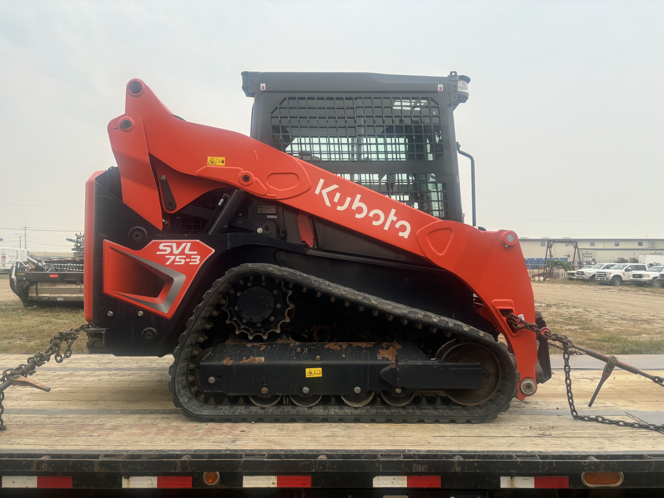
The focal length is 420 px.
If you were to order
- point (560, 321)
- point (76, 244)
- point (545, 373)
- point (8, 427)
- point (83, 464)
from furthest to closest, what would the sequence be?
point (76, 244), point (560, 321), point (545, 373), point (8, 427), point (83, 464)

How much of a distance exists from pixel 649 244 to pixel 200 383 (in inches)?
3304

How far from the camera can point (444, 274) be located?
3.33m

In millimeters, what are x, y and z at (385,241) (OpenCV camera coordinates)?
(393, -57, 3078)

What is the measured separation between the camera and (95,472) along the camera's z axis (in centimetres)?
224

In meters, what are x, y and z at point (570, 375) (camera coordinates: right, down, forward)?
(2.53, 1.34, 4.45)

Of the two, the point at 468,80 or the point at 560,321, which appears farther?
the point at 560,321

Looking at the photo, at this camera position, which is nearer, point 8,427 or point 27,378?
point 8,427

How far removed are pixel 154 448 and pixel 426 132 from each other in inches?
121

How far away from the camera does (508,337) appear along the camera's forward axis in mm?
3131

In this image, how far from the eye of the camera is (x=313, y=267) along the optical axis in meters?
3.28

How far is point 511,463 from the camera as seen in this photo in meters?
2.24

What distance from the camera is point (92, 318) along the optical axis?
10.4ft

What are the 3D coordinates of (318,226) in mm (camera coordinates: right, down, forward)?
(-107, -178, 3270)

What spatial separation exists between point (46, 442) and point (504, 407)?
2.97 meters

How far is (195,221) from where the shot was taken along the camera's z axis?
134 inches

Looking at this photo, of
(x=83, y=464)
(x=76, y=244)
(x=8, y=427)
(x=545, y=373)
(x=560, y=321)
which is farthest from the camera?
(x=76, y=244)

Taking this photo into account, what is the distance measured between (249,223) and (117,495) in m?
1.98

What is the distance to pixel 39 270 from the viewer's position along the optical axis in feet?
40.4

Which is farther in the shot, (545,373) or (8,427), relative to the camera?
(545,373)

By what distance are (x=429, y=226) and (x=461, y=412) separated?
4.41ft

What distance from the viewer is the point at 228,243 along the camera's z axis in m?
3.11

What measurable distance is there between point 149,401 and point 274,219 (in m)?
1.82
